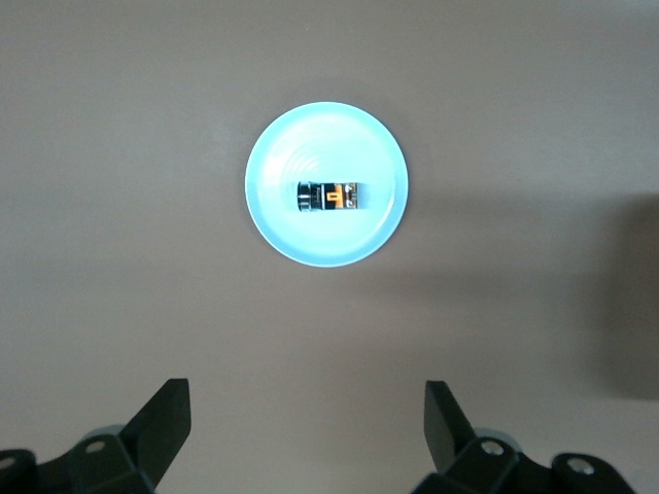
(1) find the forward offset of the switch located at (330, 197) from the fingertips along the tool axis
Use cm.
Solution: 28.3
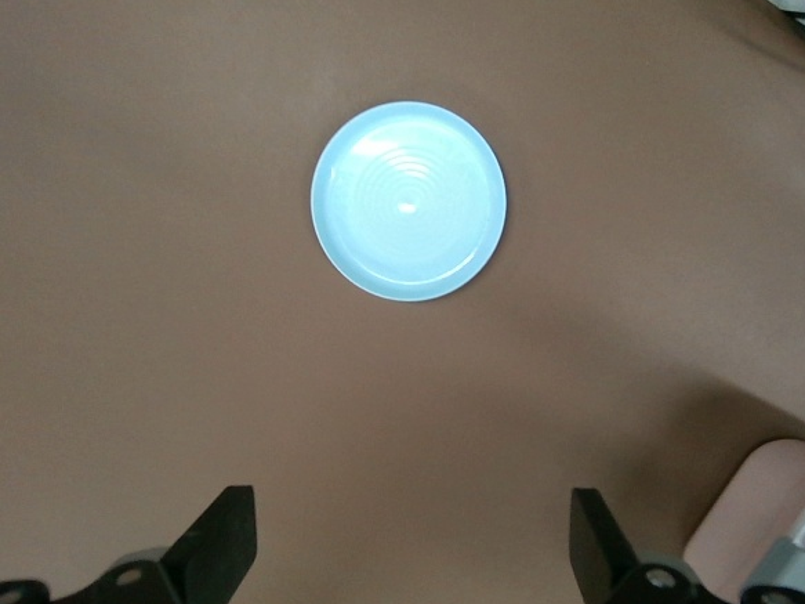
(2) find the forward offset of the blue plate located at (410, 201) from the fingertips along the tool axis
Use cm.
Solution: 36.7
